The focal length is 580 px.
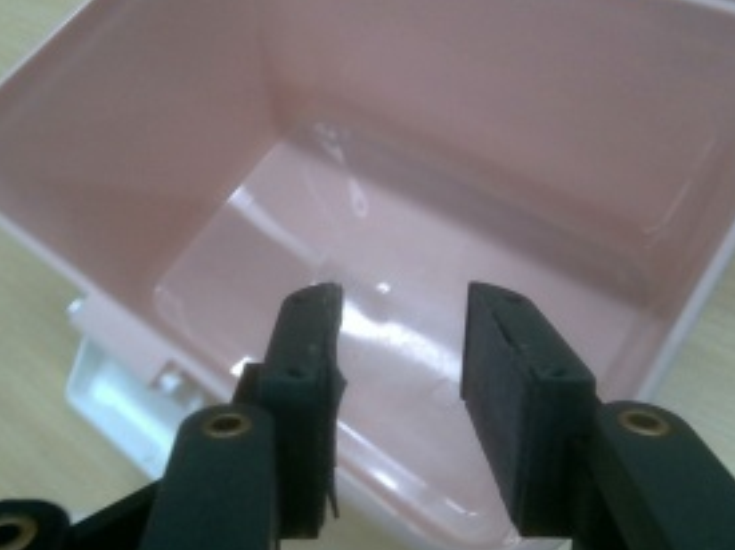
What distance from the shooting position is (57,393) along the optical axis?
0.28 m

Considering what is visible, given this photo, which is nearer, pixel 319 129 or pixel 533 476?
pixel 533 476

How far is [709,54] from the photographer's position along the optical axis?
0.17m

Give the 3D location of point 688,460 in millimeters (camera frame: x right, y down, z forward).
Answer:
(34, 20, 63)

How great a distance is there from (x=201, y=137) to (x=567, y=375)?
243 mm

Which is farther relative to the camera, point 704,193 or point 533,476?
point 704,193

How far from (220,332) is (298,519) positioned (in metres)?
0.22

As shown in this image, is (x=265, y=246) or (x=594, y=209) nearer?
(x=594, y=209)

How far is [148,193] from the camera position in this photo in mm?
265

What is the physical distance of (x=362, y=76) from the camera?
27.8 cm

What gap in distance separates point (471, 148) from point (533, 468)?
8.62 inches

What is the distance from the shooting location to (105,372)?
0.16 m

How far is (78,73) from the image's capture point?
21.2 centimetres

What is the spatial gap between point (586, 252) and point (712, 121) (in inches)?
3.46

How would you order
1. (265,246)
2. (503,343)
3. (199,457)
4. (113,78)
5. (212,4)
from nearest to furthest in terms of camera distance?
(199,457), (503,343), (113,78), (212,4), (265,246)

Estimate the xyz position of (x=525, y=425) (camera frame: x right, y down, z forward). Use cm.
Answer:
(2.0, 1.9, 7.4)

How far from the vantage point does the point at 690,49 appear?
17.0cm

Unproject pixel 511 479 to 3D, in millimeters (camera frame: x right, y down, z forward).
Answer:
(19, 27, 77)

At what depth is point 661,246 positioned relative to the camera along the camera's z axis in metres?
0.24

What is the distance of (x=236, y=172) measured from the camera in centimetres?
30.9

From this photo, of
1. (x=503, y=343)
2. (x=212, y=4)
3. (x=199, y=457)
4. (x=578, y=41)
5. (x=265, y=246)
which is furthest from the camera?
(x=265, y=246)

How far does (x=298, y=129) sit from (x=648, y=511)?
0.29 m

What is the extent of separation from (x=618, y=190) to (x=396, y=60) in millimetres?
108
